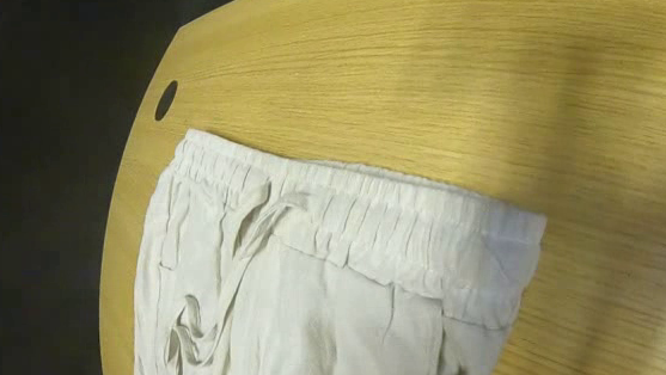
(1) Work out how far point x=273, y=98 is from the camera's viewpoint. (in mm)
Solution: 265mm
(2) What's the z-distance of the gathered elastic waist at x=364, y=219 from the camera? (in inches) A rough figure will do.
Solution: 7in
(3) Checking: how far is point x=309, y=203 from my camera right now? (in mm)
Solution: 198mm
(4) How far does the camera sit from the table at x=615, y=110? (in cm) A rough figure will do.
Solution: 11cm
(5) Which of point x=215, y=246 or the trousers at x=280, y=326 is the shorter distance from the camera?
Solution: The trousers at x=280, y=326
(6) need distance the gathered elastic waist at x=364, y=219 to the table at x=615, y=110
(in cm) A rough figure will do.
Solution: 12cm
